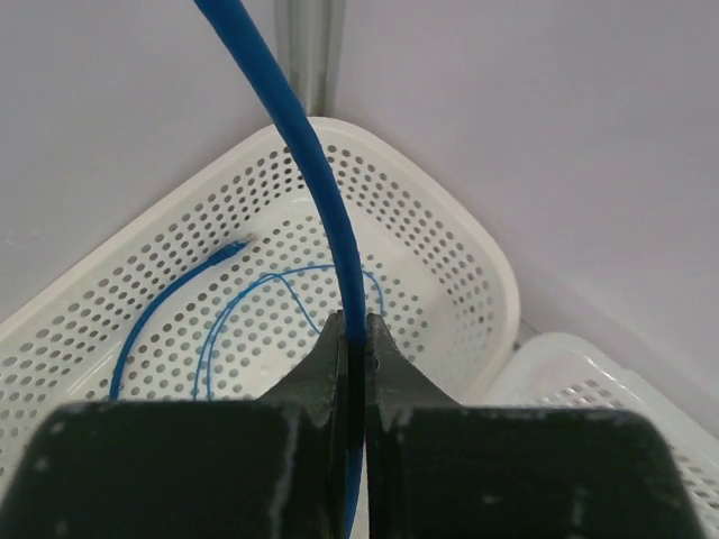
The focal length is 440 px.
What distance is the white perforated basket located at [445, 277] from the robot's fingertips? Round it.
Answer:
0.22 metres
